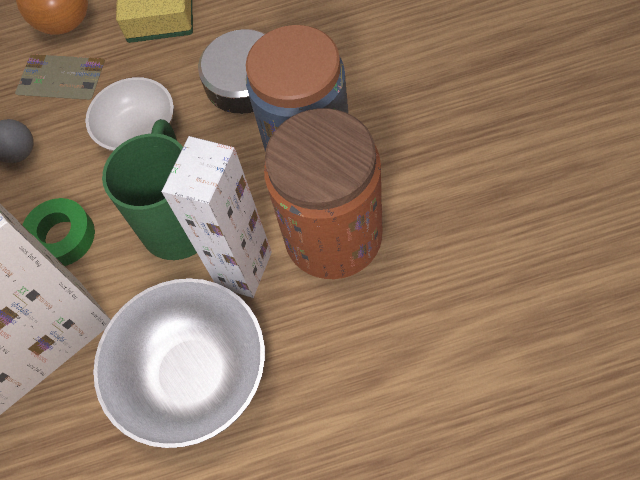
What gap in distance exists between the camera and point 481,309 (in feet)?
1.955

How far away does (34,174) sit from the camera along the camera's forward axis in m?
0.698

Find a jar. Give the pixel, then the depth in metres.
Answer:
(326,191), 0.499 metres

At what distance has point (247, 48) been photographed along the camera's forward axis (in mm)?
698

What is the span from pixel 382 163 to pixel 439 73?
4.68 inches

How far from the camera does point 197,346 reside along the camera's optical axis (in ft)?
1.968

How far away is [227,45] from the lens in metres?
0.702

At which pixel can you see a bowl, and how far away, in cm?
(127, 111), 71.6 cm

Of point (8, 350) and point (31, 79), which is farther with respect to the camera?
point (31, 79)

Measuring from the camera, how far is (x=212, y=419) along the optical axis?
0.564 metres

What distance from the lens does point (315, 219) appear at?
1.686 ft

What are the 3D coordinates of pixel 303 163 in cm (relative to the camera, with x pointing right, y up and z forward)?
(-1.2, 5.5, 51.0)

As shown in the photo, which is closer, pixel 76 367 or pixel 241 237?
pixel 241 237

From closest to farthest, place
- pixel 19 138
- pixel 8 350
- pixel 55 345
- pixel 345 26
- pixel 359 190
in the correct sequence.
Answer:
pixel 359 190, pixel 8 350, pixel 55 345, pixel 19 138, pixel 345 26

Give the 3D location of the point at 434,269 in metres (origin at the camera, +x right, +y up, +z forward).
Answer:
(0.100, -0.026, 0.616)

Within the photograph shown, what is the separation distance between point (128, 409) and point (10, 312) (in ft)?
0.401

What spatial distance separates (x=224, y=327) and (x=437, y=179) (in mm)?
237

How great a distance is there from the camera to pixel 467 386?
56.9cm

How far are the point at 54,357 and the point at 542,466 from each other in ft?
1.318
